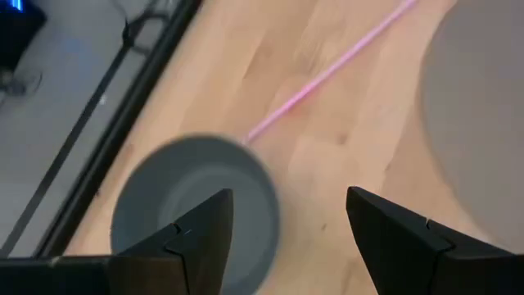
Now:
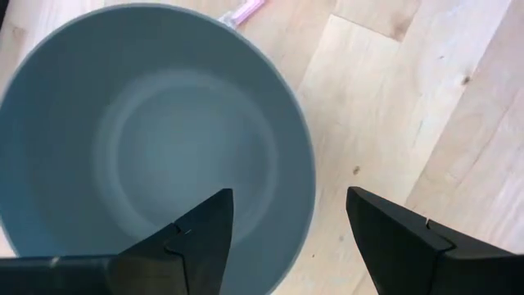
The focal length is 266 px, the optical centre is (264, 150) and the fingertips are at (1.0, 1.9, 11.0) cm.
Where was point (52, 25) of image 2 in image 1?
[148, 147]
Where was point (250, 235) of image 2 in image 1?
[242, 280]
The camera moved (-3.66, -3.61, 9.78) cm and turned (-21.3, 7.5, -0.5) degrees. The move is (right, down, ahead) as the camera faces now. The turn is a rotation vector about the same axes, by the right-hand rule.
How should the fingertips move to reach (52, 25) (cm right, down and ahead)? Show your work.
In image 1: (148, 147)
Lens distortion: small
With the camera's turn undone = (148, 147) rotated by (21.3, -7.5, 0.5) degrees = (92, 37)
Disparity in x = 92 - 52 = 40 px
Pixels from centre = 92 - 264 = -172 px
Depth = (focal length * move right - pixels from centre * move ahead) / disparity = (266 * (-3.66) - (-172) * 9.78) / 40 = (-973.56 - (-1682.16)) / 40 = 708.6 / 40 = 17.7 cm
Right of the camera ≈ -14.3 cm
Down from the camera ≈ -8.4 cm
From the fingertips = (right, down, depth) - fingertips = (-14.3, -8.4, 17.7) - (1.0, 1.9, 11.0) = (-15.3, -10.3, 6.7) cm
Between the fingers? no
